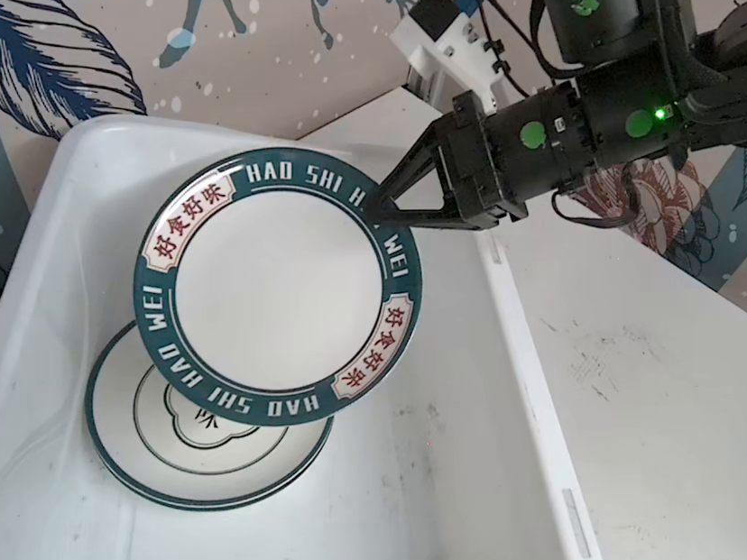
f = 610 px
Prompt: If someone accidentally deleted half the image and the part of the white plate located at (200, 462) survived, which half went, right or left?
Response: right

Prompt: Before grasping, the arm should get the white plate located at (200, 462) into the image centre. Should the camera yaw right or left?
Response: left

